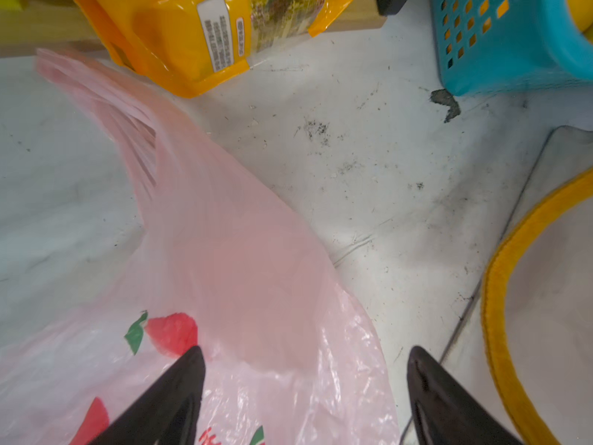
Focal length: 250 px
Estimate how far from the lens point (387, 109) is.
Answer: 201 mm
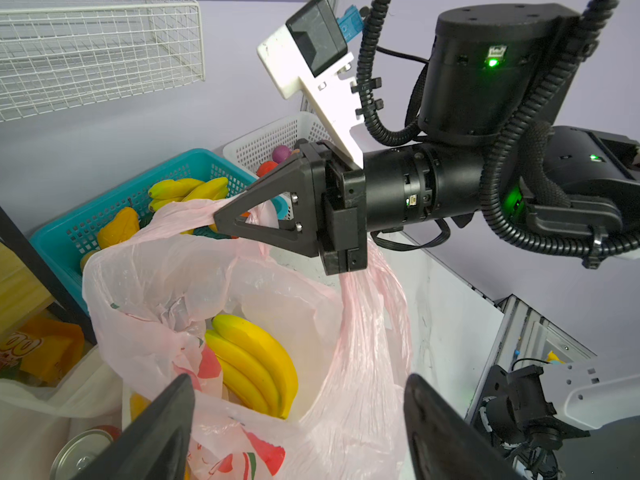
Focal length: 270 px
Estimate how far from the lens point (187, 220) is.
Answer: 197 mm
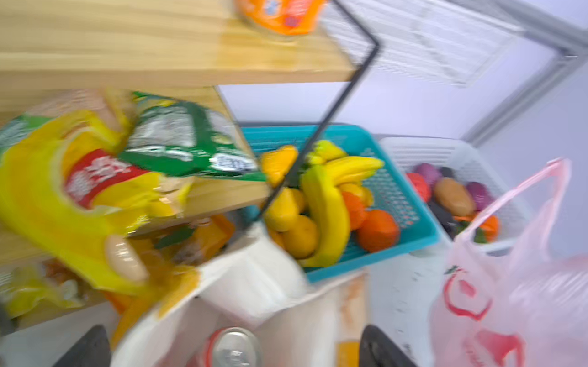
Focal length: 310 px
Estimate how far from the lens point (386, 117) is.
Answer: 758 mm
